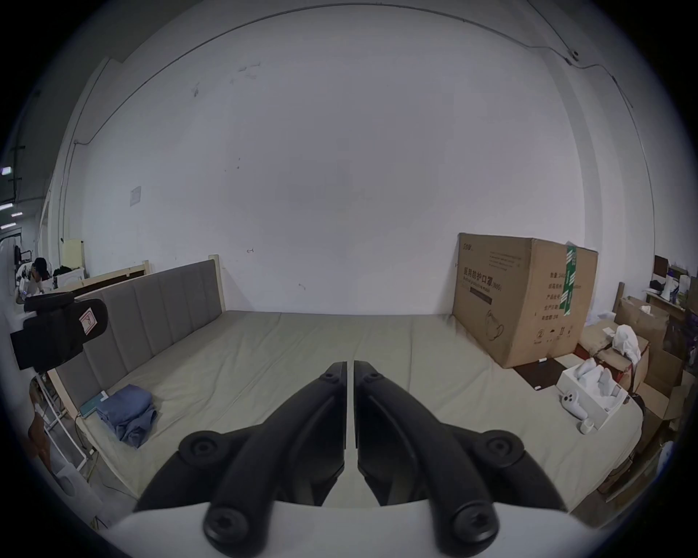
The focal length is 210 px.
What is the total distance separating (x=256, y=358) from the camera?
73.3 centimetres

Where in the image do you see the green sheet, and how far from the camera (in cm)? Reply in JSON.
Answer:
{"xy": [264, 359], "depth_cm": 72.8}

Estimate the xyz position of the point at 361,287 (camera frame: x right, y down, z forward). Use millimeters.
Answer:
(74, 45, 1184)

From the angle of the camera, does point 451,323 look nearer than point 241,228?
Yes

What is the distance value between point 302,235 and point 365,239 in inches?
14.07

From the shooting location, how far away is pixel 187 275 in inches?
35.10

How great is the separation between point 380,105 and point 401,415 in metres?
1.41

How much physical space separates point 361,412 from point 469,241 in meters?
1.12

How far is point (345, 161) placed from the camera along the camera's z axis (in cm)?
103.6

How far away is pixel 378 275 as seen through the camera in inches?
45.86

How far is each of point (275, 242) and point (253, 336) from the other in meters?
0.56

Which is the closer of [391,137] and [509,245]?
[509,245]

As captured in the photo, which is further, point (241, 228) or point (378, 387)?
point (241, 228)

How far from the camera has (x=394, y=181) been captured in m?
1.04

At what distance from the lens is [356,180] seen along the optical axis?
105.6 centimetres

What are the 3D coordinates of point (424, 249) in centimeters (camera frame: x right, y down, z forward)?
(42.9, -17.3, 111.7)

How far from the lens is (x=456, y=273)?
1.13 m

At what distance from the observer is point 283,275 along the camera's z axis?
1199 mm
